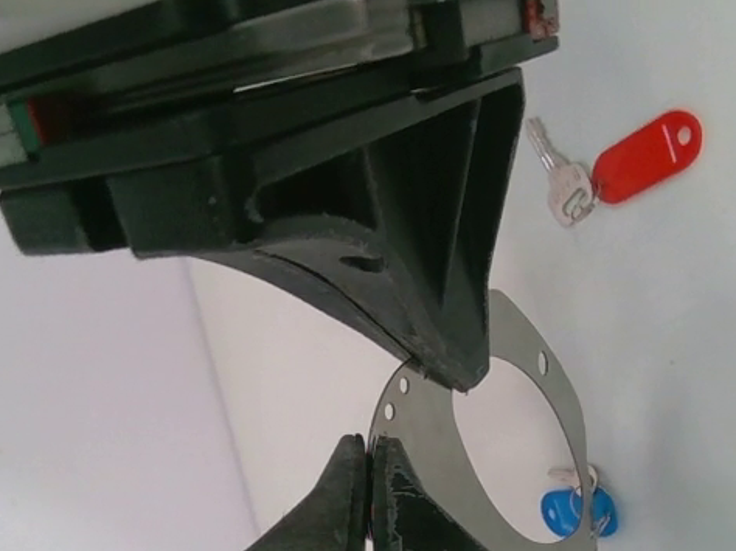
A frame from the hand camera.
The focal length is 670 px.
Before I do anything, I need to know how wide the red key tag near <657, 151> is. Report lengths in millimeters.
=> 21mm
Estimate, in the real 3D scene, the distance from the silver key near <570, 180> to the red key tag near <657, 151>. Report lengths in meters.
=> 0.043m
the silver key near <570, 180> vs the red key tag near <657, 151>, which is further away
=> The silver key
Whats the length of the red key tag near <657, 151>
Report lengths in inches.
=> 1.8in
